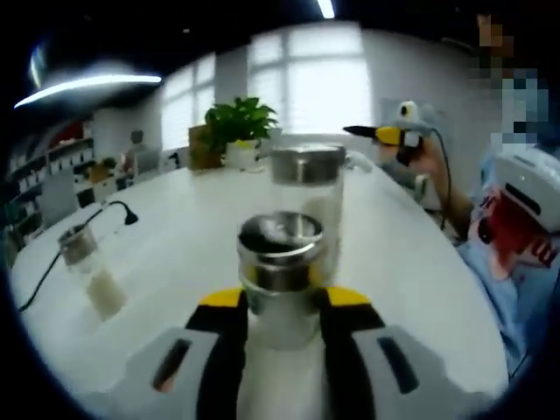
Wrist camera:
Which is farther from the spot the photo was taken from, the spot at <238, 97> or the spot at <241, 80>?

The spot at <241, 80>.

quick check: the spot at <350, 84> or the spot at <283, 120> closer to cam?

The spot at <350, 84>.

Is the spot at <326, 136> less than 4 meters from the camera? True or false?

True.

